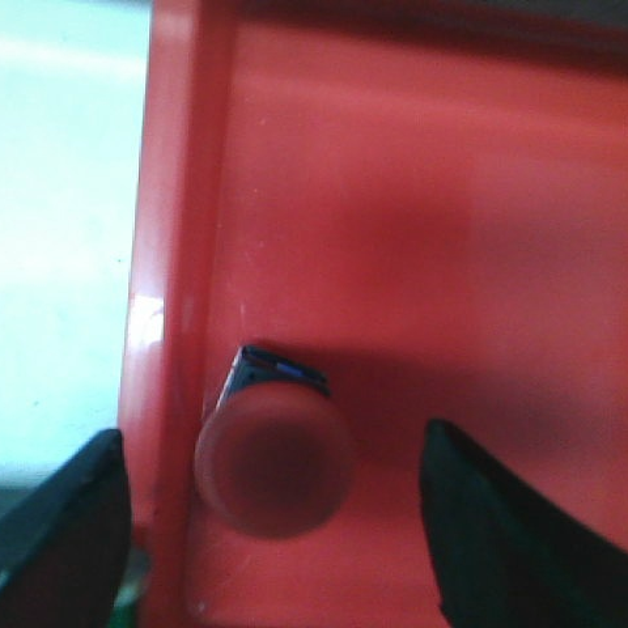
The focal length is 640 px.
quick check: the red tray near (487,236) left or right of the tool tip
right
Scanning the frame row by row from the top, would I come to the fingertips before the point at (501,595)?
Yes.
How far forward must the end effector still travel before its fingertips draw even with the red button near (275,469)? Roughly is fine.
Around 1 inch to go.
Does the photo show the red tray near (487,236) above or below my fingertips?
In the photo, the red tray near (487,236) is above the fingertips.
